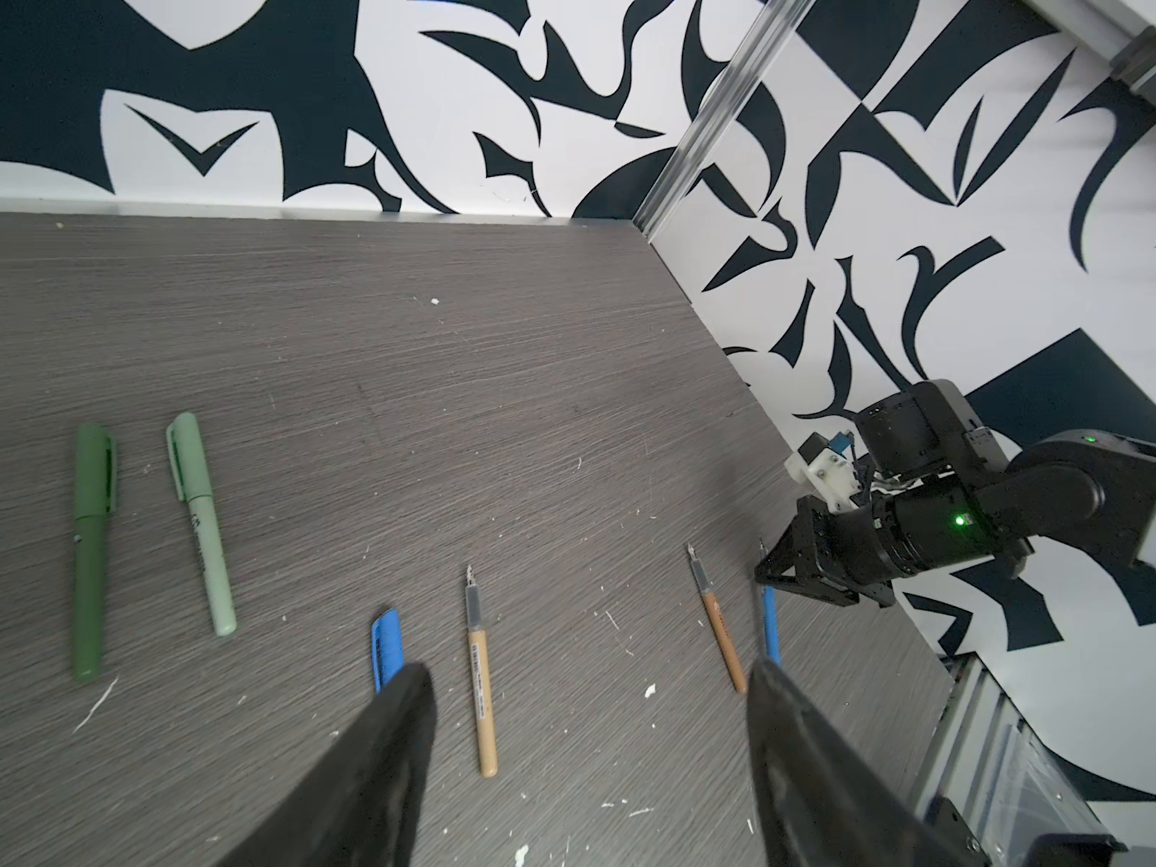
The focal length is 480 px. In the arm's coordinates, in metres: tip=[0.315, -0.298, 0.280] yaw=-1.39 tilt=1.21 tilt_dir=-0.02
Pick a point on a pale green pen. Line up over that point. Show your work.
Pale green pen: pixel (183, 435)
Where the gripper would land: (366, 799)
Offset right in the picture ≈ -0.163 m
Offset up in the picture ≈ 0.176 m
Picture right, in the arm's axes = (cos(yaw), sin(yaw)) = (cos(-1.39), sin(-1.39)) = (0.180, -0.984)
Picture up, in the arm's axes = (-sin(yaw), cos(yaw)) = (0.984, 0.180)
Move = offset right * picture right + offset up * picture up = -0.163 * (0.180, -0.984) + 0.176 * (0.984, 0.180) = (0.144, 0.192) m
Goal = tip + move = (0.315, -0.298) + (0.144, 0.192) = (0.459, -0.106) m
Distance to move = sqrt(0.144^2 + 0.192^2) = 0.240 m
Lined up before moving (within 0.02 m)? 0.240 >= 0.02, so no
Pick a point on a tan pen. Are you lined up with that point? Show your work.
Tan pen: pixel (472, 588)
Where the gripper would land: (366, 799)
Offset right in the picture ≈ 0.042 m
Offset up in the picture ≈ 0.116 m
Picture right, in the arm's axes = (cos(yaw), sin(yaw)) = (cos(-1.39), sin(-1.39)) = (0.180, -0.984)
Picture up, in the arm's axes = (-sin(yaw), cos(yaw)) = (0.984, 0.180)
Move = offset right * picture right + offset up * picture up = 0.042 * (0.180, -0.984) + 0.116 * (0.984, 0.180) = (0.122, -0.020) m
Goal = tip + move = (0.315, -0.298) + (0.122, -0.020) = (0.437, -0.318) m
Distance to move = sqrt(0.122^2 + (-0.020)^2) = 0.124 m
Lined up (within 0.02 m)? 0.124 >= 0.02, so no
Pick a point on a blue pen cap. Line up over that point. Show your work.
Blue pen cap: pixel (389, 624)
Where the gripper would land: (366, 799)
Offset right in the picture ≈ -0.010 m, after correcting for the viewing angle (in raw pixels, the point is right of the landing spot)
Offset up in the picture ≈ 0.085 m
Picture right, in the arm's axes = (cos(yaw), sin(yaw)) = (cos(-1.39), sin(-1.39)) = (0.180, -0.984)
Picture up, in the arm's axes = (-sin(yaw), cos(yaw)) = (0.984, 0.180)
Move = offset right * picture right + offset up * picture up = -0.010 * (0.180, -0.984) + 0.085 * (0.984, 0.180) = (0.082, 0.025) m
Goal = tip + move = (0.315, -0.298) + (0.082, 0.025) = (0.397, -0.273) m
Distance to move = sqrt(0.082^2 + 0.025^2) = 0.086 m
Lined up before moving (within 0.02 m)? 0.086 >= 0.02, so no
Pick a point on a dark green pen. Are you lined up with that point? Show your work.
Dark green pen: pixel (96, 456)
Where the gripper would land: (366, 799)
Offset right in the picture ≈ -0.195 m
Offset up in the picture ≈ 0.150 m
Picture right, in the arm's axes = (cos(yaw), sin(yaw)) = (cos(-1.39), sin(-1.39)) = (0.180, -0.984)
Picture up, in the arm's axes = (-sin(yaw), cos(yaw)) = (0.984, 0.180)
Move = offset right * picture right + offset up * picture up = -0.195 * (0.180, -0.984) + 0.150 * (0.984, 0.180) = (0.112, 0.219) m
Goal = tip + move = (0.315, -0.298) + (0.112, 0.219) = (0.427, -0.079) m
Distance to move = sqrt(0.112^2 + 0.219^2) = 0.246 m
Lined up (within 0.02 m)? 0.246 >= 0.02, so no
